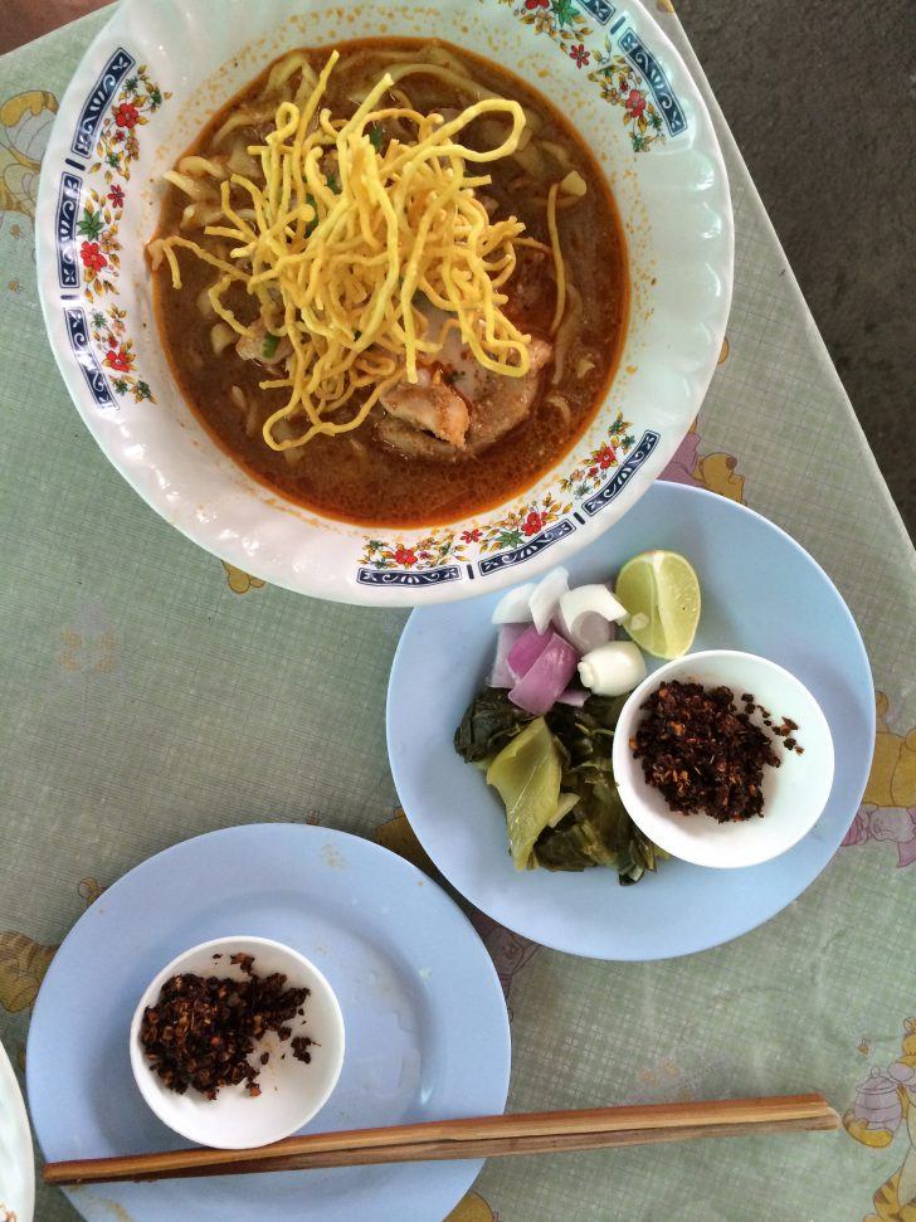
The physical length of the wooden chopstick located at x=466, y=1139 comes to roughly 24.3 cm.
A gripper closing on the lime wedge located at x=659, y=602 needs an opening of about 2.2 cm.
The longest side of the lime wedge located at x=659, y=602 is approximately 3.2 cm.
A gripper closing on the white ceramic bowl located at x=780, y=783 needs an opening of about 6.6 cm.
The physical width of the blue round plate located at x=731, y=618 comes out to 14.6 cm.
